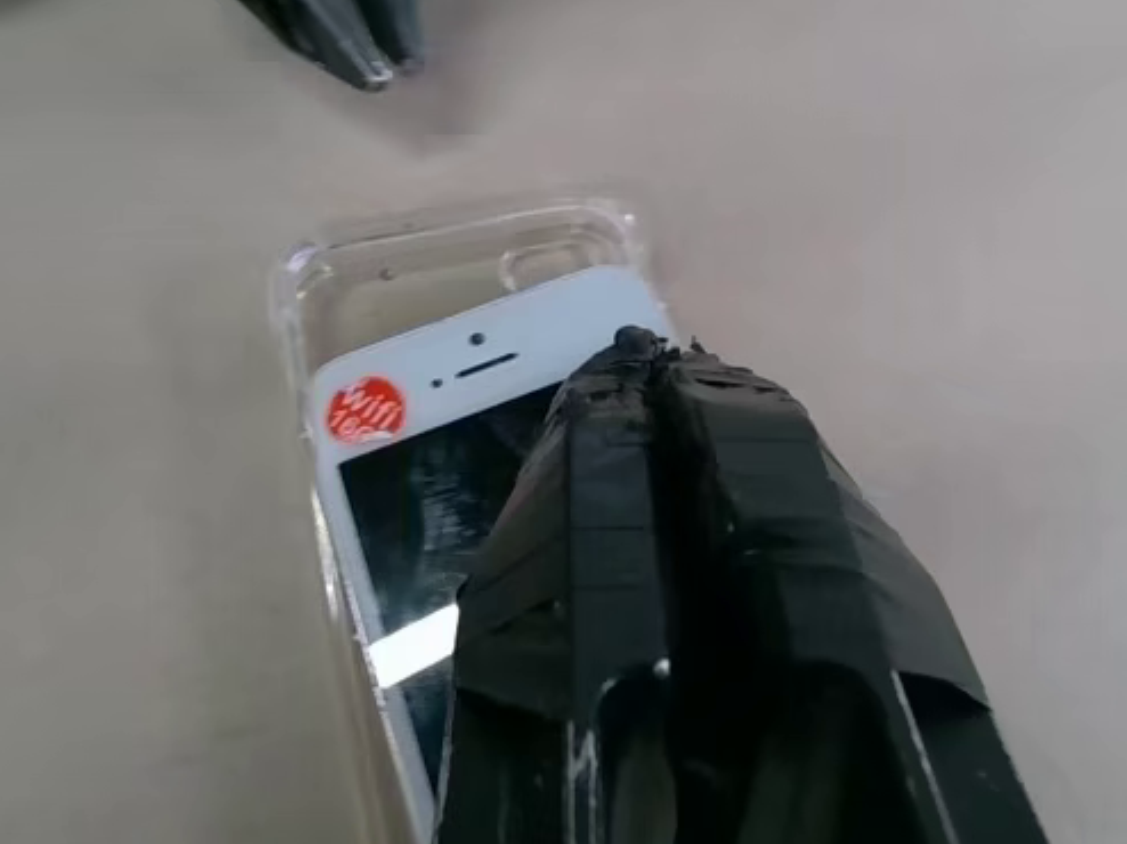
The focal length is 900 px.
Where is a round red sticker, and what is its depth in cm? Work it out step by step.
Location: (370, 409)
Edge pixels: (327, 409), (404, 409)
Span in pixels = 404 - 327 = 77 px
Actual span ≈ 1.1 cm
Distance from the camera = focal length · actual span / span in pixels = 900 · 1.1 / 77 = 12.9 cm
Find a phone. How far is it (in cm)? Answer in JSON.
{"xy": [425, 418], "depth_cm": 13.1}
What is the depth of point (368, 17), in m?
0.14
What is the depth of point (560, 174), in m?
0.16
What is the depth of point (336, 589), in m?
0.12
